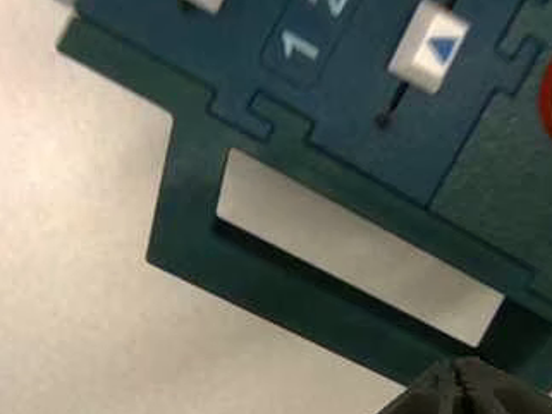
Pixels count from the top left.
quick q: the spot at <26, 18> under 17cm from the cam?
No
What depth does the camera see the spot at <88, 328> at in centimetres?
29.7cm
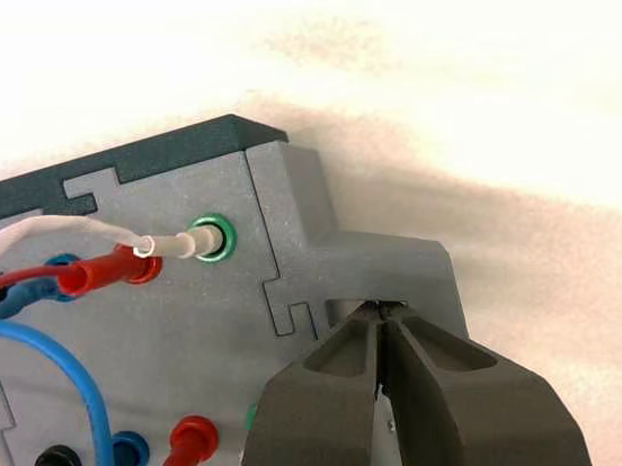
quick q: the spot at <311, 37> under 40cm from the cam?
Yes
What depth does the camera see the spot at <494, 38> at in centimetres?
19.5cm
